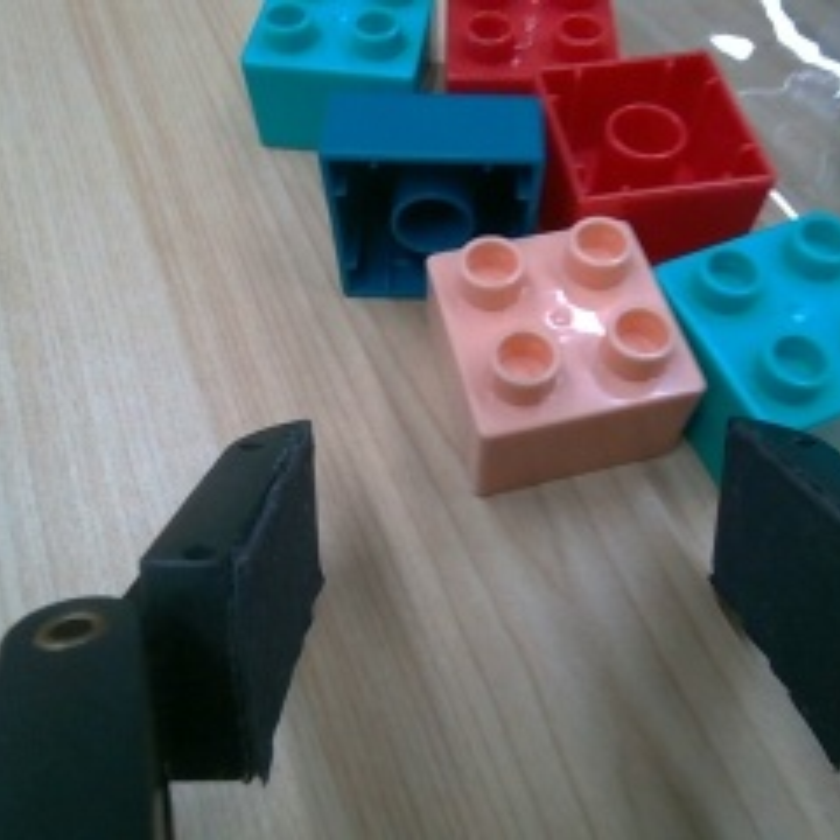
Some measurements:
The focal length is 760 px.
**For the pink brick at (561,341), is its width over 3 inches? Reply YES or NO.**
NO

